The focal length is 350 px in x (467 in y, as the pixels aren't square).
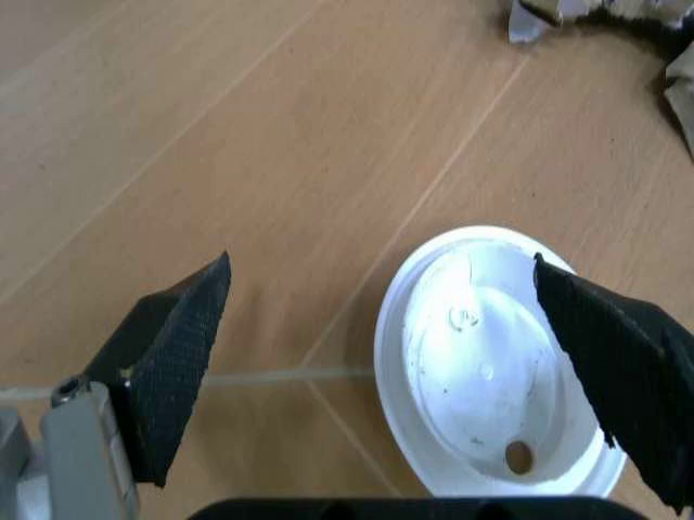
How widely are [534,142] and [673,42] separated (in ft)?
0.413

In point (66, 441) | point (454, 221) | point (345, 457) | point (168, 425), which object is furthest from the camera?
point (454, 221)

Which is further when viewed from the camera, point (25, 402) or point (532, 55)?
point (532, 55)

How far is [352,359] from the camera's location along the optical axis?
0.595ft

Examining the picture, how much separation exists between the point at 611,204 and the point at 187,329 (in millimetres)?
226

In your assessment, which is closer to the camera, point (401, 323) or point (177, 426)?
point (177, 426)

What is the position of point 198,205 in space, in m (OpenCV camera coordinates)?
(-0.093, -0.028, 0.224)

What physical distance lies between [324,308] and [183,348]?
0.108 meters

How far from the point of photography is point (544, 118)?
22.7 centimetres

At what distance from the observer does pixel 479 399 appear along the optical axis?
6.56 inches

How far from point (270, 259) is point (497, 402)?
5.22 inches

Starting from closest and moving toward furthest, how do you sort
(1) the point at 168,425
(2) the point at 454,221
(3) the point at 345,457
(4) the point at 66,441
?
1. (4) the point at 66,441
2. (1) the point at 168,425
3. (3) the point at 345,457
4. (2) the point at 454,221

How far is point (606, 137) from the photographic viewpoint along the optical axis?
21.8 cm

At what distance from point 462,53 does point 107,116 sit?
266mm

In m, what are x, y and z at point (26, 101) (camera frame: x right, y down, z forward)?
(-0.253, -0.097, 0.276)

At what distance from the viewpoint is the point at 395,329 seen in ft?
0.562

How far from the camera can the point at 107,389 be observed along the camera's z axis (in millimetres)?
71

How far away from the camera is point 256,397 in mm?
178

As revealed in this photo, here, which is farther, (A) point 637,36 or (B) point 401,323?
(A) point 637,36

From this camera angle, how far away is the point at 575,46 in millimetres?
249

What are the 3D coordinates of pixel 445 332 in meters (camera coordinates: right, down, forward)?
(0.051, 0.026, 0.177)

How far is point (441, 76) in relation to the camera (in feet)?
0.814

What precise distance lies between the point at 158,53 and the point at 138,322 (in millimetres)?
262
